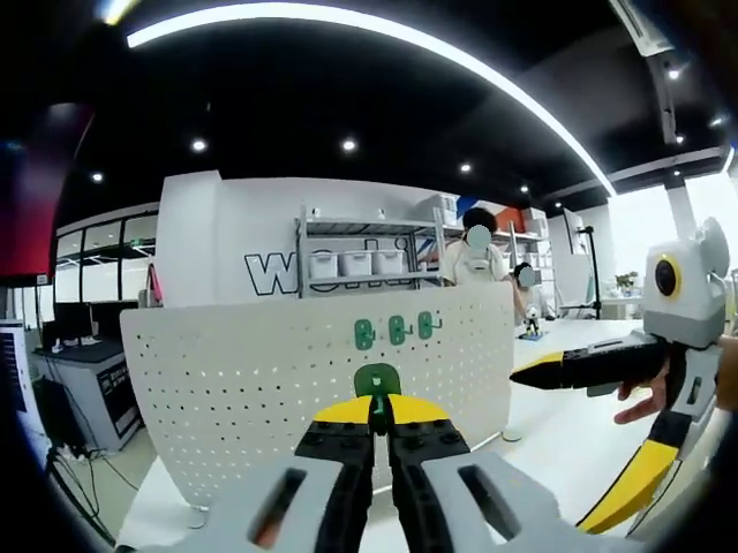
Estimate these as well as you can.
From where the picture was taken, the green hook assembly near (377, 381) is about 125 millimetres away.
The depth of the perforated mounting plate near (265, 369) is 282 millimetres.
The distance between the lens and the spot at (382, 216) is 2489 millimetres.
Between the green hook assembly near (377, 381) and the perforated mounting plate near (265, 369), the distance is 222 millimetres.
The estimated depth of the spot at (333, 205) from the camera is 2863 millimetres.
The spot at (362, 142) sits 2518 millimetres from the camera.
The spot at (427, 339) sits 378 millimetres from the camera.
